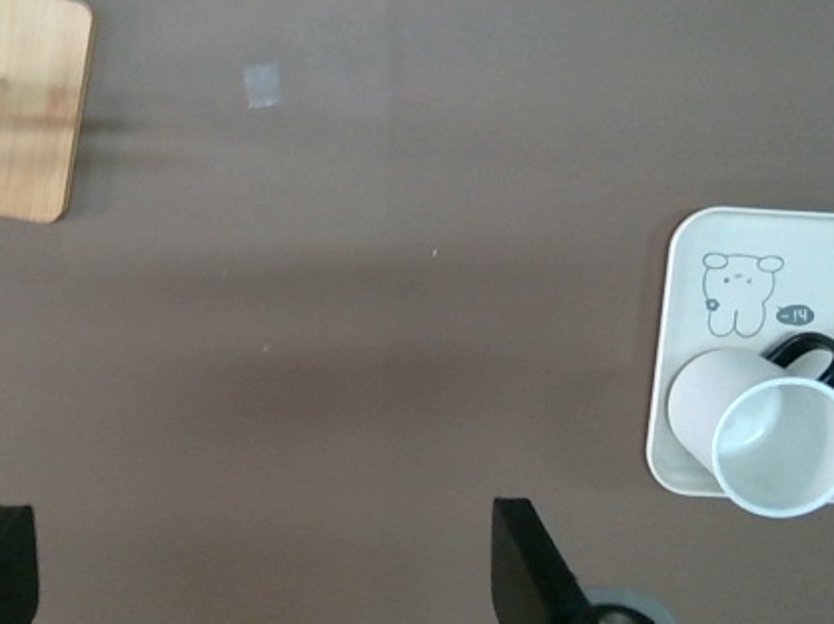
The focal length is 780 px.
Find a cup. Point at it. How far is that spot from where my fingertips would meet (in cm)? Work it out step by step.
Where the fingertips would meet: at (269, 520), depth ≈ 16.4 cm
Cup: at (771, 429), depth ≈ 57.3 cm
Ahead = object depth - fingertip depth = 57.3 - 16.4 = 40.9 cm
Right of the fingertips ≈ 34.9 cm
Down from the fingertips ≈ 8.9 cm
Distance = √(ahead² + right² + down²) = √(40.9² + 34.9² + 8.9²) = 54.5 cm
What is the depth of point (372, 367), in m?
0.581
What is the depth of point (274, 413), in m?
0.587
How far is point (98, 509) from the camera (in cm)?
59.9
